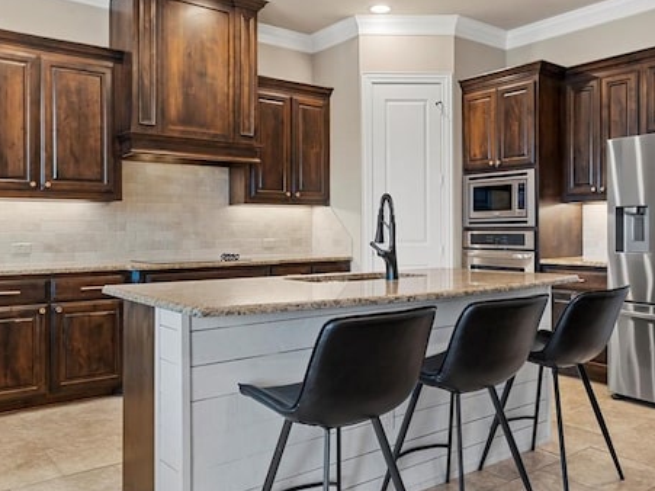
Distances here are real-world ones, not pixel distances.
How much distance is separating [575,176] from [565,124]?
1.44 ft

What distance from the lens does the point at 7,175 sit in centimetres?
411

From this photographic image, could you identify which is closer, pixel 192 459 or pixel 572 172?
pixel 192 459

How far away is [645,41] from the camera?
4.63m

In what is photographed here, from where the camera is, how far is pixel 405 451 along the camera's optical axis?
271cm

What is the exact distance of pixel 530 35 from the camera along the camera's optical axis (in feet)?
17.8

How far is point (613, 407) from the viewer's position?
3.95 metres

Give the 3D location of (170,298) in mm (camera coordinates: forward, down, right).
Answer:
(2141, 177, -523)

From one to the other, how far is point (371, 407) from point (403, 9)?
12.9 ft

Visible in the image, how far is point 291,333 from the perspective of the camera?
2.35m

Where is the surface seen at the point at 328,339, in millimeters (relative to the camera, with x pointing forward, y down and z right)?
(1823, 272, 6)

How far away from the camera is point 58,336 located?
4.11m

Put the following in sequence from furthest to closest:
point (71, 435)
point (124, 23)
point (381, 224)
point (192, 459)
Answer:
point (124, 23)
point (71, 435)
point (381, 224)
point (192, 459)

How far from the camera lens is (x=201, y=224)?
206 inches

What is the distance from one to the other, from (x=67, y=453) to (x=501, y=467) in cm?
218

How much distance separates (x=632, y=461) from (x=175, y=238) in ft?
11.8

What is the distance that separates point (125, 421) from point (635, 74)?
4.05 meters

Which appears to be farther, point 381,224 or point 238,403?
point 381,224

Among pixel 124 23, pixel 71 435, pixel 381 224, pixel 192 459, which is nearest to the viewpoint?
pixel 192 459

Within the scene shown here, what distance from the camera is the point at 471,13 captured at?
16.7ft

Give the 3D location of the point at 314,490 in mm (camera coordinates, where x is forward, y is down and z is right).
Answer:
(2428, 940, -47)

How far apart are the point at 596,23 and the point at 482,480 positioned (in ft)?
12.6

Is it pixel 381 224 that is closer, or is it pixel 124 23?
pixel 381 224
